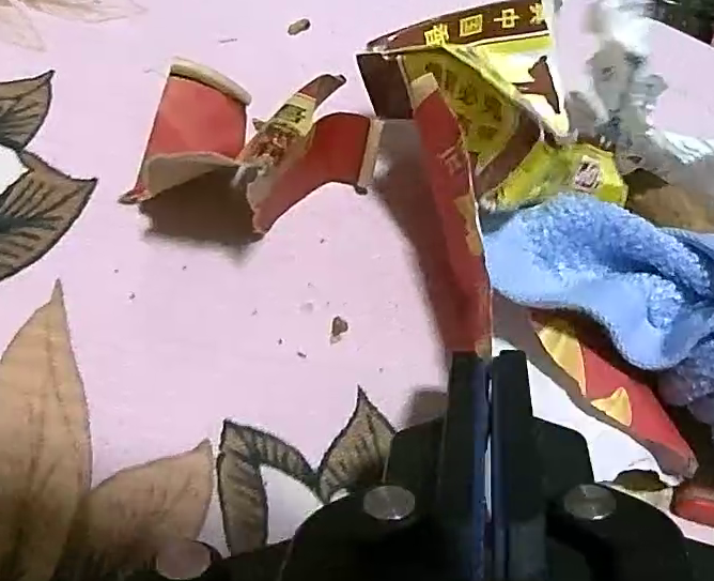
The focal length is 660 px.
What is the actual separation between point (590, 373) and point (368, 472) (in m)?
0.053

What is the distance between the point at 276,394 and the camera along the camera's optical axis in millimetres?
130

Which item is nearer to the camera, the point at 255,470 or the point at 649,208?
the point at 255,470

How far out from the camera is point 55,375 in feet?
0.382

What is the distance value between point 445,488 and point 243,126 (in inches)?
4.21

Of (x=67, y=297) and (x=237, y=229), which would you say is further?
(x=237, y=229)

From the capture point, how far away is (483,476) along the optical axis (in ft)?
0.295

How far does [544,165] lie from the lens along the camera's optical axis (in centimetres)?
15.1

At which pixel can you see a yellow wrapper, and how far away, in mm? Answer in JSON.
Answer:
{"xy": [497, 104], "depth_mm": 150}

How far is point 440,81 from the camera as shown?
154 mm

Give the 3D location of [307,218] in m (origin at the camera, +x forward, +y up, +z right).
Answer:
(0.156, 0.017, -0.012)

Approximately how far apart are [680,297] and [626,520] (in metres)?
0.075

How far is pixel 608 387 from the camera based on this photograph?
13.6 centimetres

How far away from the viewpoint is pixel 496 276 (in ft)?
0.462

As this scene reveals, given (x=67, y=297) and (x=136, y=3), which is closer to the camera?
(x=67, y=297)

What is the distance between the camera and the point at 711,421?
125 millimetres

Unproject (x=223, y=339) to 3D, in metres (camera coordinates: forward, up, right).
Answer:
(0.133, -0.010, -0.027)

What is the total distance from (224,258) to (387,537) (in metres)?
0.081
